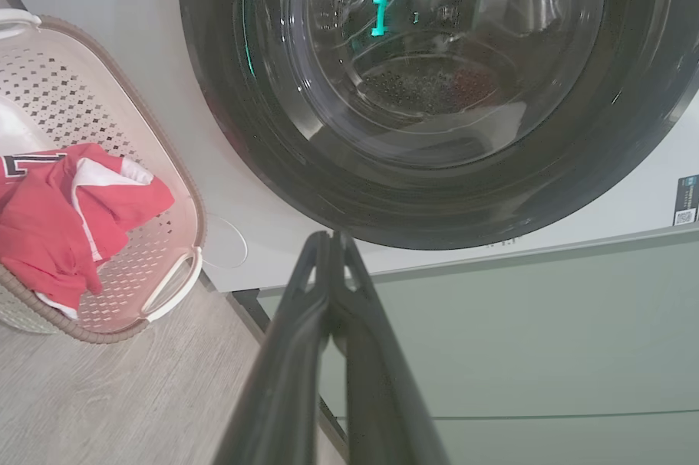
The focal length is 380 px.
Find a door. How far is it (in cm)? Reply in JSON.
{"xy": [657, 86], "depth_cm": 33.7}
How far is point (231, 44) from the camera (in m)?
0.401
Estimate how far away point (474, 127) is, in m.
0.445
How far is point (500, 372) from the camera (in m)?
0.694
